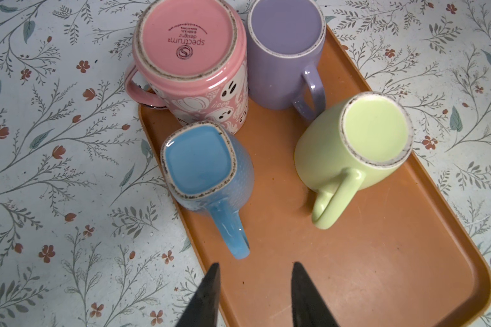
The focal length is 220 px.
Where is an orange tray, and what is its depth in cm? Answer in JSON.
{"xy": [362, 276], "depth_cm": 23.4}
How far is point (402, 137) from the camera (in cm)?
16.2
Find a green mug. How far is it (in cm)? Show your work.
Position in the image: (373, 128)
Opposite edges: (316, 118), (374, 184)
Size in the image = sqrt((374 - 316)**2 + (184 - 118)**2) = 88 px
Real size ~ 7.0 cm
Depth = focal length * real size / size in the image = 220 * 7.0 / 88 = 17.5 cm
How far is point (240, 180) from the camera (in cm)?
16.6
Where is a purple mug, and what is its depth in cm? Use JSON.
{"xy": [283, 27], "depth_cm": 20.0}
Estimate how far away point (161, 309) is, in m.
0.224
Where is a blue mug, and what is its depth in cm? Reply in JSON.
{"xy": [201, 163], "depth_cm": 15.2}
